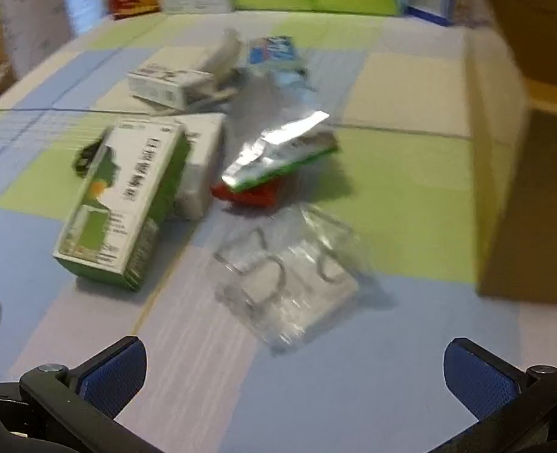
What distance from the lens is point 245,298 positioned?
0.27m

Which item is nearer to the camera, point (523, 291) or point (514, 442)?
point (514, 442)

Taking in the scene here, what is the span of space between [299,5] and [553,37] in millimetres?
383

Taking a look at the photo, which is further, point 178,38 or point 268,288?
point 178,38

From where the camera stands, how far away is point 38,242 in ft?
1.07

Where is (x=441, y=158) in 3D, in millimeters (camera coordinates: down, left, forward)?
(-57, -135, 360)

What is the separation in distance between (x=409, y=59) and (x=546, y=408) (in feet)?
1.64

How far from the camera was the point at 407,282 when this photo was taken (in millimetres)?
269

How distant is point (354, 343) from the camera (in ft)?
0.79

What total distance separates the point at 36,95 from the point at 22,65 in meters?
0.79

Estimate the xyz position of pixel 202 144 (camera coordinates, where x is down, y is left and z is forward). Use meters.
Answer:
(-0.066, 0.061, 0.359)

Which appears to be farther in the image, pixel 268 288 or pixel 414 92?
pixel 414 92

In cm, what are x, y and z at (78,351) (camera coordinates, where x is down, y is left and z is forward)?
(7.4, 12.1, 25.0)

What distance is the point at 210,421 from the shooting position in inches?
8.42

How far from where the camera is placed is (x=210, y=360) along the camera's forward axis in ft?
0.79

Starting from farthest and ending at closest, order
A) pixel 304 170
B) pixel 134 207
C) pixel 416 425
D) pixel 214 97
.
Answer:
pixel 214 97 → pixel 304 170 → pixel 134 207 → pixel 416 425

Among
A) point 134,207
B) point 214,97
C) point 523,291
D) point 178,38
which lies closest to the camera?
point 523,291

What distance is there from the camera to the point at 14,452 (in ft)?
0.18

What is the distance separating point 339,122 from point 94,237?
0.800 ft

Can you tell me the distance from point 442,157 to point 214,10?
0.50 metres

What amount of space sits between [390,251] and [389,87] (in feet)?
0.77

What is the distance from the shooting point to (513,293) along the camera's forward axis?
0.24 metres

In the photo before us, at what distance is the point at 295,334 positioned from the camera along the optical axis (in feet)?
0.82
